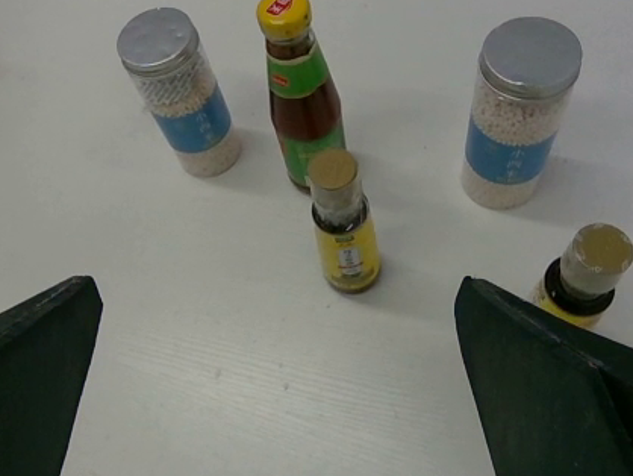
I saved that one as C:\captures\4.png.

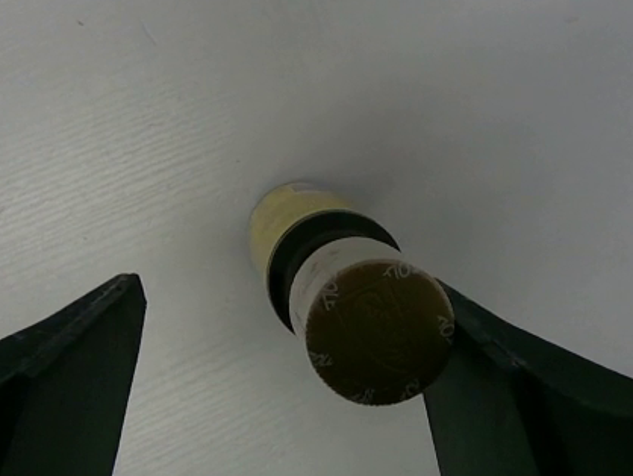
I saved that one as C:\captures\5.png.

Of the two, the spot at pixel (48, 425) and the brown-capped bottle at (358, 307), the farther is the brown-capped bottle at (358, 307).
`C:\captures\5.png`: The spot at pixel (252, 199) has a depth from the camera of 25.2 centimetres.
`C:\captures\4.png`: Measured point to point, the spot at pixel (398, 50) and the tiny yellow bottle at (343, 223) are 26.6 centimetres apart.
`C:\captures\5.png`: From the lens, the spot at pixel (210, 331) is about 25.6 centimetres away.
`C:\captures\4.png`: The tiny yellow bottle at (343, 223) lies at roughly 36.8 centimetres from the camera.
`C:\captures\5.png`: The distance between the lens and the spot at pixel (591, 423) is 5.8 centimetres.
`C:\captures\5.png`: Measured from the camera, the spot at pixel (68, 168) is 24.0 centimetres away.
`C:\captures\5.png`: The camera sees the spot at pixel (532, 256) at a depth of 27.1 centimetres.
